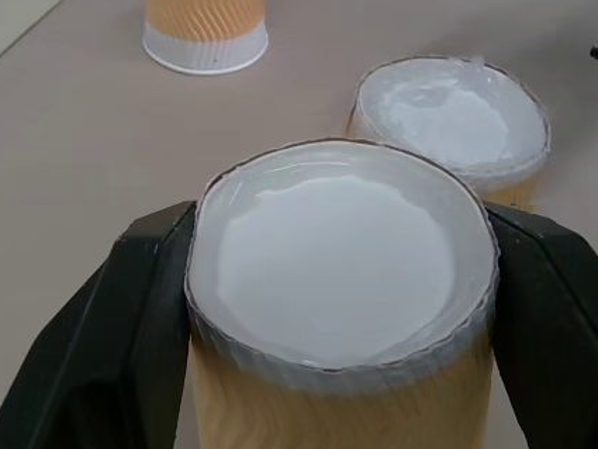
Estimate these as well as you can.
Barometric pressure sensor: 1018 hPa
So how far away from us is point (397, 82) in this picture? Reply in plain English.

About 15.9 centimetres from the camera.

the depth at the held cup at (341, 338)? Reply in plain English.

It's roughly 8.0 centimetres from the lens.

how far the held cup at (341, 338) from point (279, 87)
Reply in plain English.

Close to 22.7 centimetres.

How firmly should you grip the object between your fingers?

Grip it gently, because its thin walls could be crushed.

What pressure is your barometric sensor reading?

My barometric sensor is reading 1018 hPa.

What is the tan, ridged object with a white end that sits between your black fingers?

A paper cup

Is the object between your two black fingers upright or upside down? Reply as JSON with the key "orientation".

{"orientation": "upside down"}

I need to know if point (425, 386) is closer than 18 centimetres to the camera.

yes

